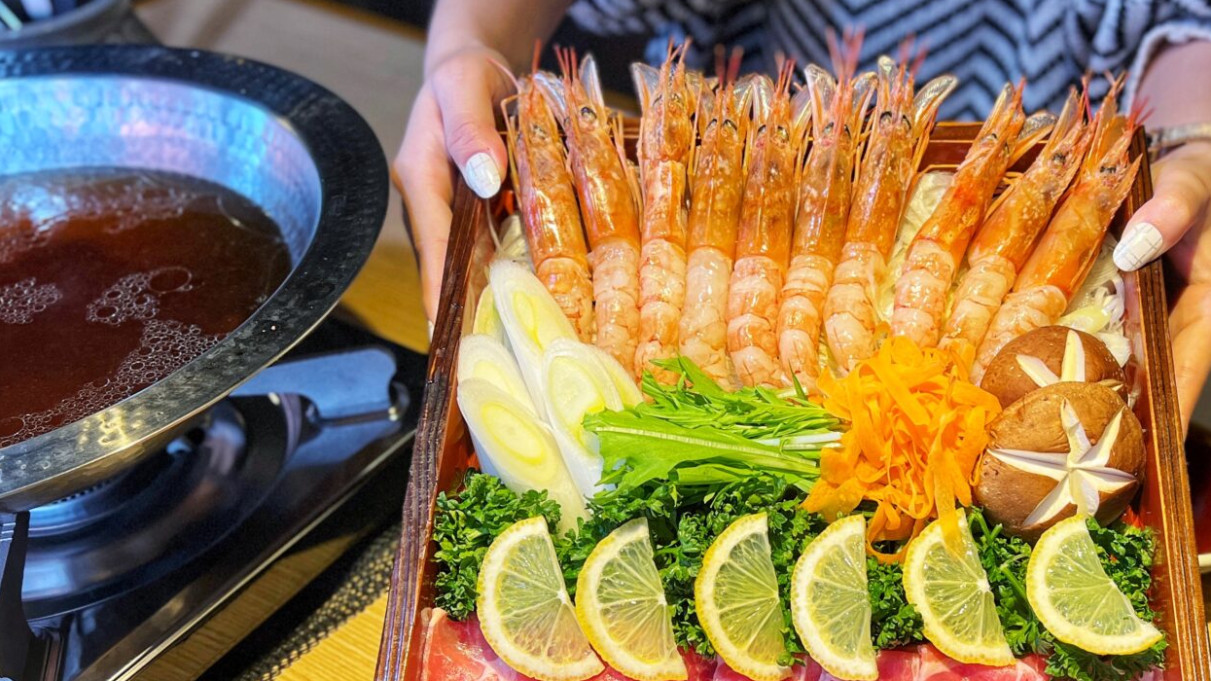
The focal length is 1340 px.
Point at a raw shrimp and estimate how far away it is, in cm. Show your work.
Position in the image: (665, 200)
Edges: (658, 361), (669, 52)
Apparent size = √((669 − 658)² + (361 − 52)²) = 309 px
Real size ≈ 13.0 cm
Depth = focal length × real size / apparent size = 1340 × 13.0 / 309 = 56.4 cm
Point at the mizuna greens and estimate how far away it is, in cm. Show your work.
Position in the image: (710, 432)
Edges: (585, 425), (838, 434)
Apparent size = √((838 − 585)² + (434 − 425)²) = 253 px
Real size ≈ 8.9 cm
Depth = focal length × real size / apparent size = 1340 × 8.9 / 253 = 47.1 cm
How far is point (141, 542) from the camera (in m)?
0.510
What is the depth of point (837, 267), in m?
0.561
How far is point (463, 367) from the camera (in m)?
0.481
